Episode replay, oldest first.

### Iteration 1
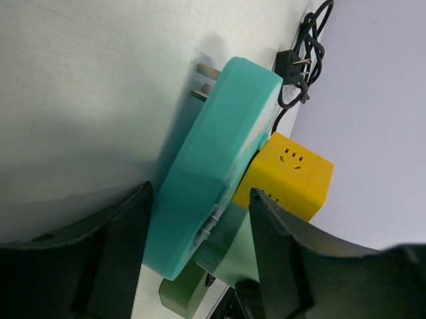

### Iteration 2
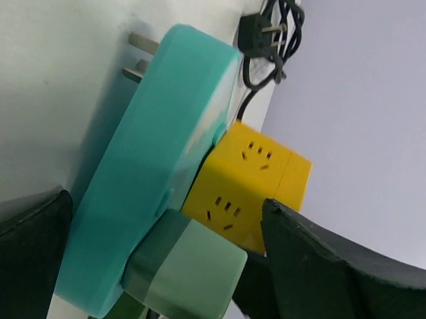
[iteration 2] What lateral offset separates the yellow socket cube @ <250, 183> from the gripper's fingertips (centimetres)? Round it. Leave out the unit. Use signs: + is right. 5
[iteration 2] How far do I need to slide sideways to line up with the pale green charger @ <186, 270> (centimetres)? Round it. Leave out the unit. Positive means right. 1
